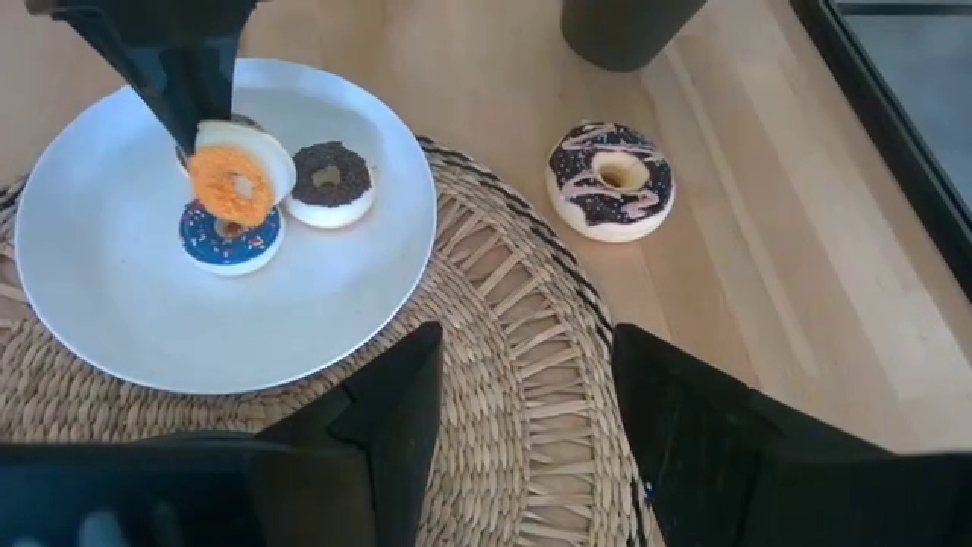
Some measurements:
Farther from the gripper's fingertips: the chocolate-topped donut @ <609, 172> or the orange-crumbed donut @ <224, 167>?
the chocolate-topped donut
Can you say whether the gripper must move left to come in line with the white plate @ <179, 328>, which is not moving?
yes
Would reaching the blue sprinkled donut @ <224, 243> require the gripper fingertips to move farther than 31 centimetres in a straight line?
no
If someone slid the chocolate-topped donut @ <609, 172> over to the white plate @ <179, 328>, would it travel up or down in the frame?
down
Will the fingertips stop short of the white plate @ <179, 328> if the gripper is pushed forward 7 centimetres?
yes
